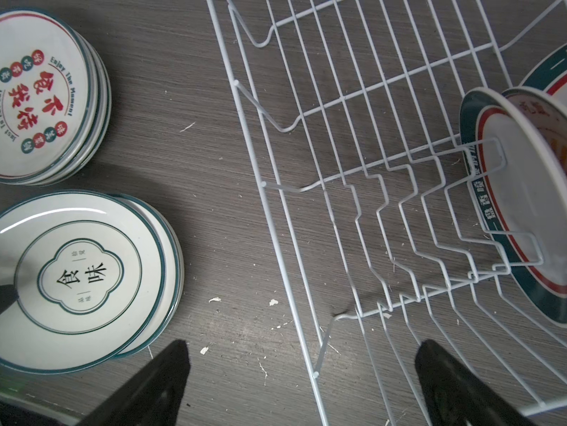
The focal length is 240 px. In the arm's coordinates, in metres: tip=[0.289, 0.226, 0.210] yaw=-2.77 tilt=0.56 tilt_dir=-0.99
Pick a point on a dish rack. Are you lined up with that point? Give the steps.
Dish rack: pixel (347, 100)
Spot straight below the gripper: (328, 274)
Error right in the picture ≈ 0.023 m
Error up in the picture ≈ 0.202 m
Picture right, in the arm's axes = (cos(yaw), sin(yaw)) = (cos(-2.77), sin(-2.77)) = (-0.932, -0.363)
Picture up, in the arm's axes = (-sin(yaw), cos(yaw)) = (0.363, -0.932)
Move = error right × picture right + error up × picture up = 0.023 × (-0.932, -0.363) + 0.202 × (0.363, -0.932) = (0.052, -0.197) m
Goal = tip + move = (0.289, 0.226) + (0.052, -0.197) = (0.341, 0.029) m
Distance to move = √(0.052² + (-0.197)²) = 0.204 m
Lined up (within 0.02 m)? 0.204 ≥ 0.02, so no
